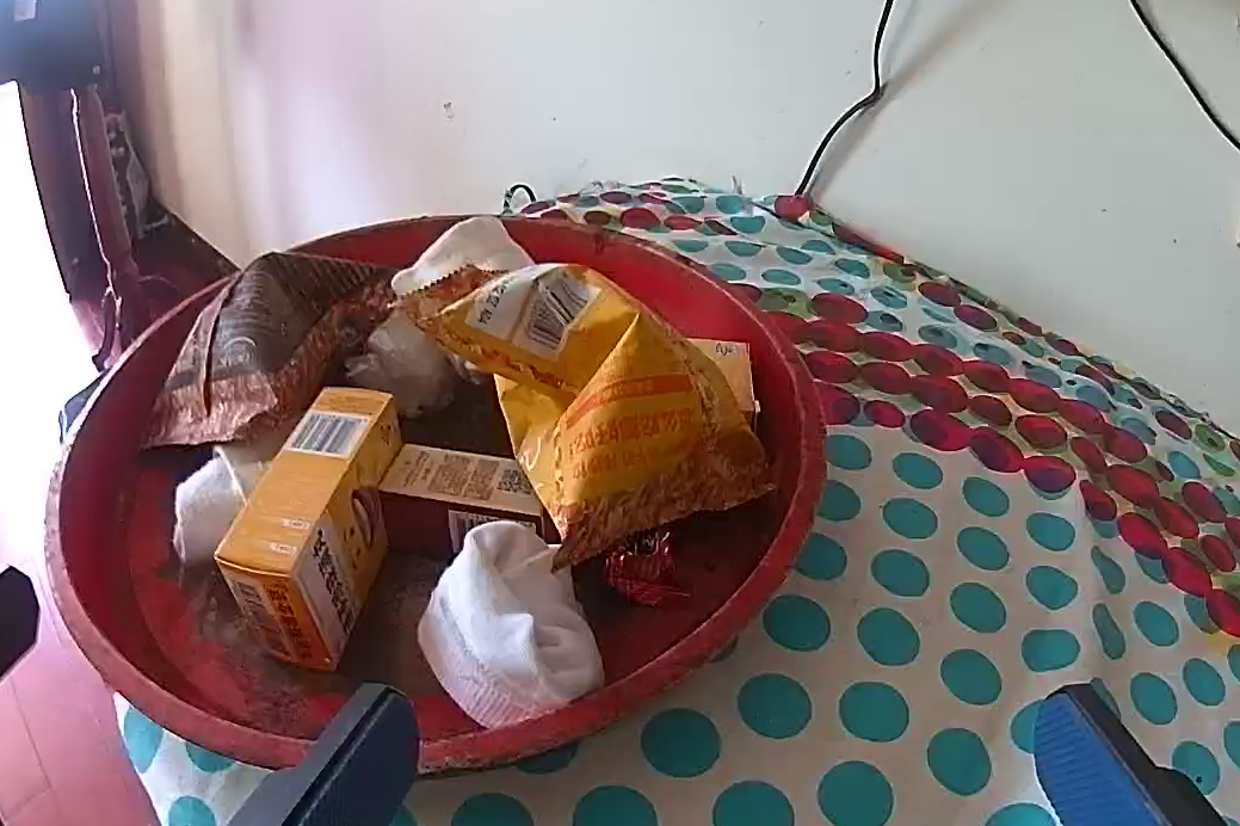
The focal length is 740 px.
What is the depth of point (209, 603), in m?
0.219
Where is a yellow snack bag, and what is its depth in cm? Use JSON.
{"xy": [627, 425], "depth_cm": 23.4}
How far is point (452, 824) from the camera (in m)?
0.187
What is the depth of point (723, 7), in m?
0.440
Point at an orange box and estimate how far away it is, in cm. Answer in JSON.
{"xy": [302, 554], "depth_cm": 19.6}
